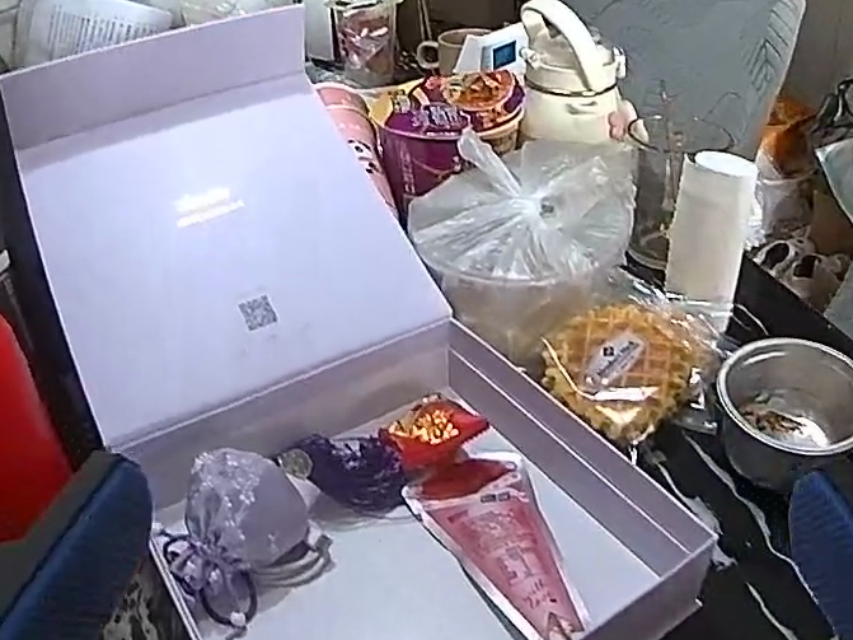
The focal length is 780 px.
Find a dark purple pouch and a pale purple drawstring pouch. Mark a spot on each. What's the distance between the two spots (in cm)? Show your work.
Dark purple pouch: pixel (356, 471), depth: about 42.3 cm
Pale purple drawstring pouch: pixel (245, 507), depth: about 35.2 cm
Gap across the image: about 4.5 cm
Depth gap = 42.3 - 35.2 = 7.1 cm
Distance = sqrt(gap across the image^2 + depth gap^2) = sqrt(4.5^2 + 7.1^2) = 8.4 cm
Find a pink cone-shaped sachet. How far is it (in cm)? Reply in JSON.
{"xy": [512, 551], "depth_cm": 37.1}
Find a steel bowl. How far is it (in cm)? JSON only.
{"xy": [798, 407], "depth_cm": 45.3}
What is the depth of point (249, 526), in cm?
35.0
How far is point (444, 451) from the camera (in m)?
0.417
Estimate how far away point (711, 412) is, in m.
0.458
